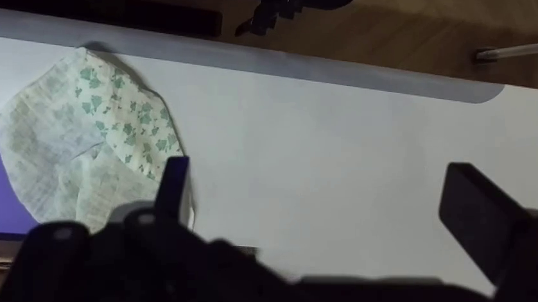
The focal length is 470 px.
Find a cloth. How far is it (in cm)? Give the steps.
Position in the image: (86, 134)
Opposite edges: (18, 197), (154, 93)
Apparent size = sqrt((154 - 18)^2 + (197 - 93)^2) = 171 px
Physical size: about 20.0 cm
Distance from the camera = focal length * physical size / apparent size = 470 * 20.0 / 171 = 55.0 cm
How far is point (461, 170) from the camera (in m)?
0.149
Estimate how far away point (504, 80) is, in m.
1.496
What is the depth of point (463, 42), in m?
1.457
